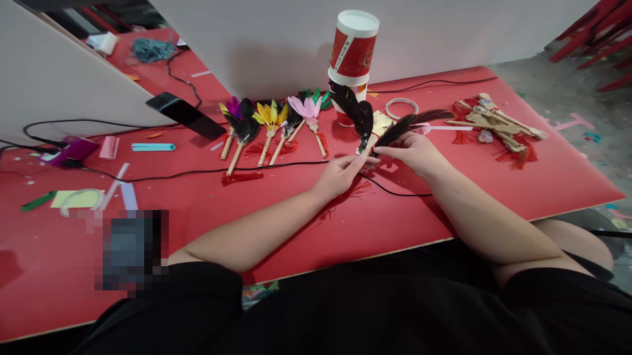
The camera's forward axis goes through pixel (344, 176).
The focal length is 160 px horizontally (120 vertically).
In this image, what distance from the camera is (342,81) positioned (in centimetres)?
26.7

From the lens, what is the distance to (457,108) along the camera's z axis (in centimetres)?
44.4

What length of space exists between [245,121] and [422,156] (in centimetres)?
44.8

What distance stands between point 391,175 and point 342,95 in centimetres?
23.7

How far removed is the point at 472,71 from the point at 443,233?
0.623 metres

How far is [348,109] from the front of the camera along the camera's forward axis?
24.4cm

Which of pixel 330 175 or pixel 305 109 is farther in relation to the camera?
pixel 305 109

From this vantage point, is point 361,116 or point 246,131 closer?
point 361,116

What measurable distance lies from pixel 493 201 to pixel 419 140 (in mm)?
177

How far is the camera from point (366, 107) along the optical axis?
0.244 meters

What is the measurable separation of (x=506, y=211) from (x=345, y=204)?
0.272m

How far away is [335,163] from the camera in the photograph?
11.83 inches

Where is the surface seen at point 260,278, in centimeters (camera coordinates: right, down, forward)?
(-16.1, 26.1, 30.9)

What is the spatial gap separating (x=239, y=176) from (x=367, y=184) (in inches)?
12.08

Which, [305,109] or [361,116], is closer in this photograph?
[361,116]

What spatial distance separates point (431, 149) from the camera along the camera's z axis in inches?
10.95

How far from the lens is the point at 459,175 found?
269 millimetres

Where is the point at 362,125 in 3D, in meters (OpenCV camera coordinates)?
(0.029, -0.110, 0.259)

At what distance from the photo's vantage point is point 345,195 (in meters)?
0.356

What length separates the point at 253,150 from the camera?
0.413 meters

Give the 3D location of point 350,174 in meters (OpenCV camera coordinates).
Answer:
(0.011, -0.005, 0.286)
